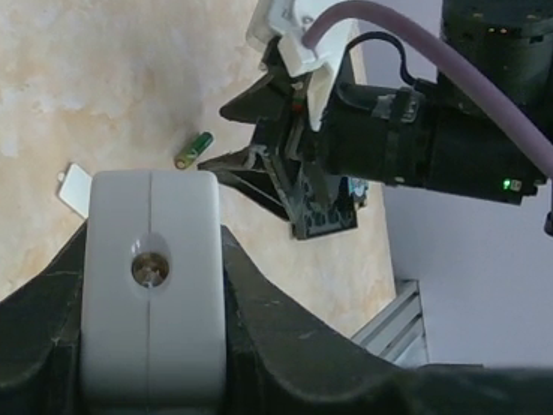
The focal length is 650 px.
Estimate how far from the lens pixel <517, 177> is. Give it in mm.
about 366 mm
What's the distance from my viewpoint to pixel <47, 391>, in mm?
about 65 mm
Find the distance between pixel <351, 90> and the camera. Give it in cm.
about 39.3 cm
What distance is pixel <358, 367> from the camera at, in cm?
about 7.6 cm
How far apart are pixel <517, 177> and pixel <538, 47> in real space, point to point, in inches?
about 3.0 in
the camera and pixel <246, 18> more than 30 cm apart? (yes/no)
yes
